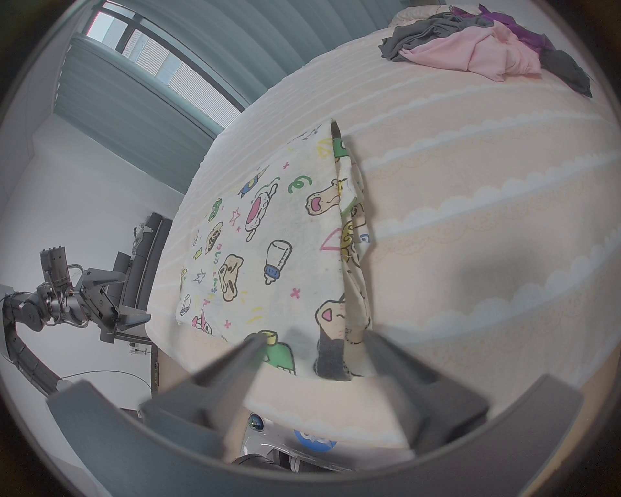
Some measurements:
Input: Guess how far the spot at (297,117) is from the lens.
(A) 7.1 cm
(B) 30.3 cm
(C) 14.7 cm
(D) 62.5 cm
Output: (B)
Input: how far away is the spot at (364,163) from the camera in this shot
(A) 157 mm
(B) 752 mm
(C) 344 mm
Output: (A)
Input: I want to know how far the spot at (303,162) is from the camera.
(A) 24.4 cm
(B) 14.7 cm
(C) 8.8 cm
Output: (B)
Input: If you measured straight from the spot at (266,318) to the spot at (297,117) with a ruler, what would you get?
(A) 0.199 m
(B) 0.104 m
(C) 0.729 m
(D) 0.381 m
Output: (D)
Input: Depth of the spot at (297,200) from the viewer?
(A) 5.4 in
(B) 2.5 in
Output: (A)
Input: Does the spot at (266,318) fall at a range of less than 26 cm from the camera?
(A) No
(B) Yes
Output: (B)
